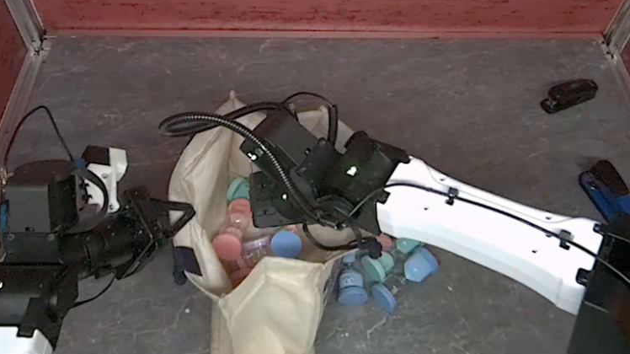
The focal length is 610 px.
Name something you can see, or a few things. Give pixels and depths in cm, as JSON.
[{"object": "small black device", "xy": [563, 95], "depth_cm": 110.0}]
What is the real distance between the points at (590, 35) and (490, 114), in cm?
32.5
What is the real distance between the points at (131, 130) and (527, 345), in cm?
72.3
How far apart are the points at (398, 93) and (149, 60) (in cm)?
48.7
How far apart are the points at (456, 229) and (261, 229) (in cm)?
26.7
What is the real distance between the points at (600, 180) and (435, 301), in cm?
34.0
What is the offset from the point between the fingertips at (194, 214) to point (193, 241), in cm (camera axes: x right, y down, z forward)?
0.2, 2.9, -1.6
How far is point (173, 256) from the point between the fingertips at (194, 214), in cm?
6.4
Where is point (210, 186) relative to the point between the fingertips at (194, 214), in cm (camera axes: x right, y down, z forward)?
0.8, -2.2, 8.1
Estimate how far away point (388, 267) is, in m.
0.900
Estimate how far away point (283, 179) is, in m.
0.602
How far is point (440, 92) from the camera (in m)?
1.147
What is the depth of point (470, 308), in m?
0.887
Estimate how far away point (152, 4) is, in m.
1.211
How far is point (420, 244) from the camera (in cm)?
54.8
